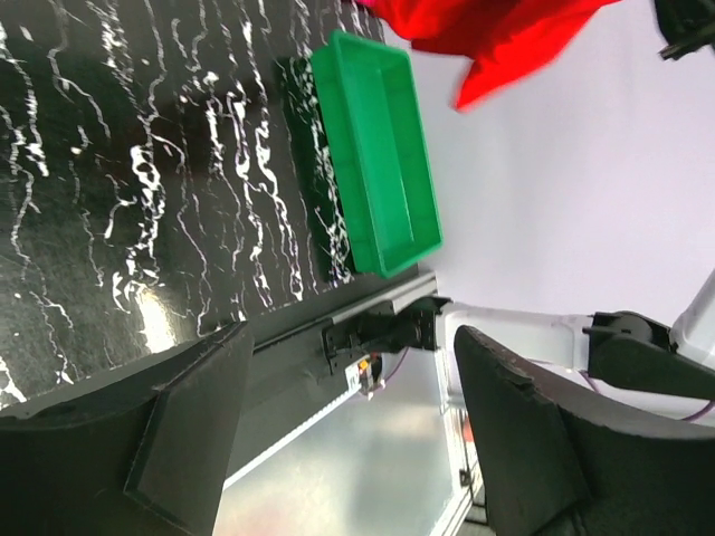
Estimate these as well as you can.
1. Relative to the camera, is the point at (287,211) nearer than the point at (148,386)?
nope
2. is the point at (339,278) more distant from the lens than the point at (158,172)
yep
3. Please tell me the depth of the point at (618,154) as seen from the camera.
29.5 inches
4. Seen from the camera, which is farther off, the point at (675,332) or the point at (364,194)?
the point at (364,194)
5. How far are the point at (158,172) and the point at (287,211) from each other?
7.5 inches
